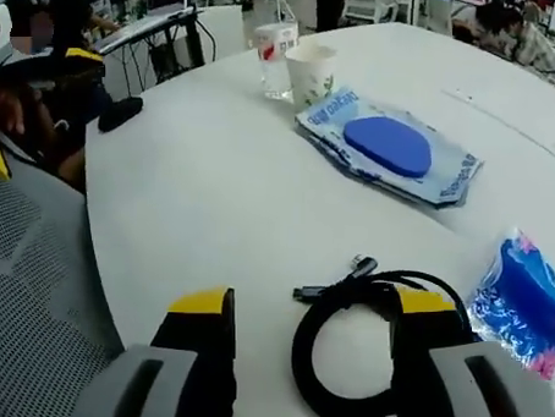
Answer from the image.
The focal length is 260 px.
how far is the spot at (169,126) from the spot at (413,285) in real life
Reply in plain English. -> From the spot at (413,285) to the spot at (169,126) it is 14.9 inches.
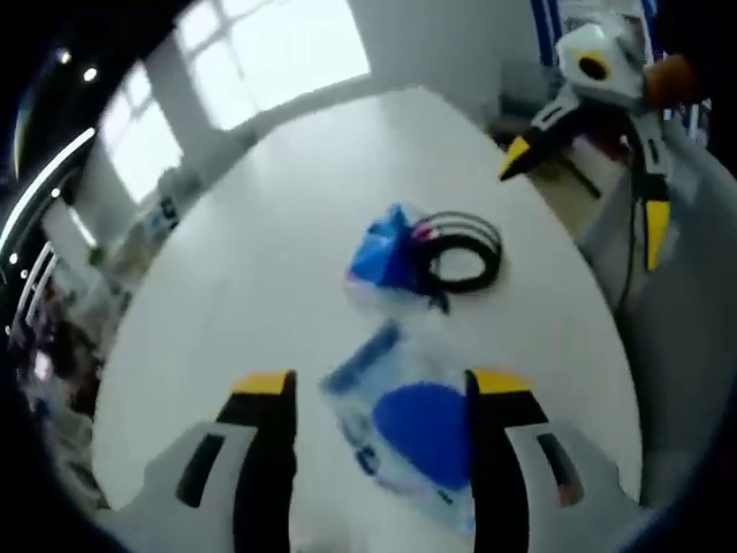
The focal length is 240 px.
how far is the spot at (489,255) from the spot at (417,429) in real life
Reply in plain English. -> From the spot at (417,429) to the spot at (489,255) it is 8.2 inches.
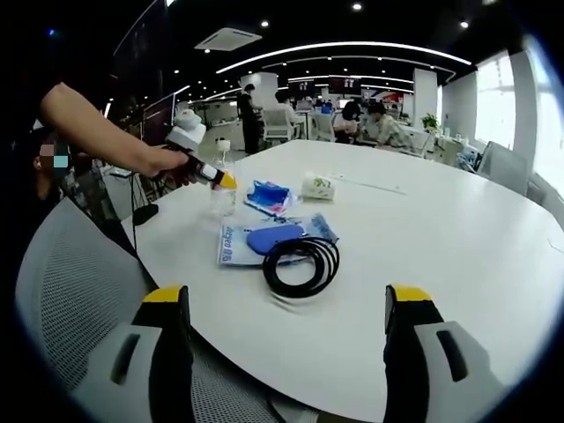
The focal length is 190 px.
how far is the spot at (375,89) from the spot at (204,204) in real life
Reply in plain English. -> From the spot at (204,204) to the spot at (375,89) it is 249.7 inches.
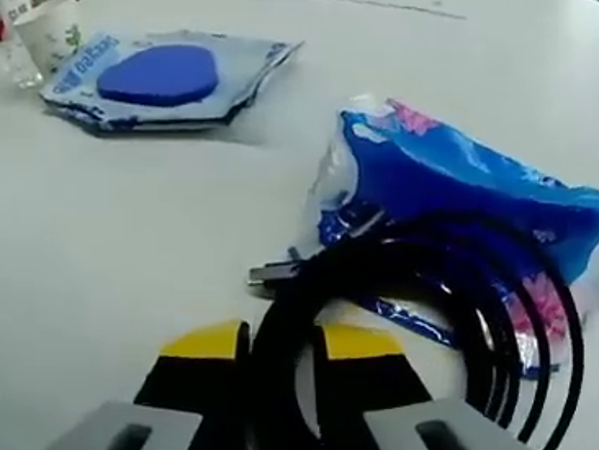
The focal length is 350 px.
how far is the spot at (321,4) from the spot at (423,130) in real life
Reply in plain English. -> From the spot at (423,130) to the spot at (321,4) it is 11.4 inches.
